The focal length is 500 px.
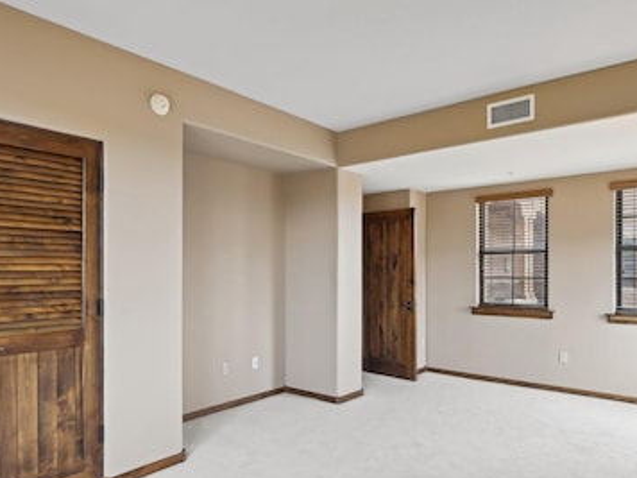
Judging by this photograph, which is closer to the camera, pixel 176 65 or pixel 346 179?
pixel 176 65

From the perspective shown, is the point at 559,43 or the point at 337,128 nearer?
the point at 559,43

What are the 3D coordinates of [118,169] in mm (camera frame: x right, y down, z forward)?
(-1229, -418, 3077)

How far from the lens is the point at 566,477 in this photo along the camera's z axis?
311cm

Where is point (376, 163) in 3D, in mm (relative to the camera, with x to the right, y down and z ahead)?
(542, -689, 4766)

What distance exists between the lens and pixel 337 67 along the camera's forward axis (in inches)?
135

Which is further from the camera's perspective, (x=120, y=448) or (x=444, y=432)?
(x=444, y=432)

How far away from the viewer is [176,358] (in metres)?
3.32

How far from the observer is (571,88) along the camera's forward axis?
3.57 meters

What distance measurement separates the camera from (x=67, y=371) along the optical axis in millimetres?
2780

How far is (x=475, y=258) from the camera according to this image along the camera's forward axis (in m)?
6.03

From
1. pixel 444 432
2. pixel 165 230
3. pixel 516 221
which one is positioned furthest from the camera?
pixel 516 221

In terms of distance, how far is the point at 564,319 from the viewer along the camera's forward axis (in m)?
5.33

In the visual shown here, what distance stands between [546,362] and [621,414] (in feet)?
3.24

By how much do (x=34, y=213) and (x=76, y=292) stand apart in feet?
1.61

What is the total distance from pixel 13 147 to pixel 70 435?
164 centimetres

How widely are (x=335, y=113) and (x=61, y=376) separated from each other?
296 cm

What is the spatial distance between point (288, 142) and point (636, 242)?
11.8 feet

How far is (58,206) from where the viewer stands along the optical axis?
2.81 meters

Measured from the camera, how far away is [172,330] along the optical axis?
3.31 m

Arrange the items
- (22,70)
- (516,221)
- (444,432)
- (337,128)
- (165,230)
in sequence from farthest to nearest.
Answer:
(516,221) → (337,128) → (444,432) → (165,230) → (22,70)

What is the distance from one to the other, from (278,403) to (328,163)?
7.89 feet

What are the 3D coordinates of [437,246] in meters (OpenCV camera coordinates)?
(1.50, 0.11, 6.33)
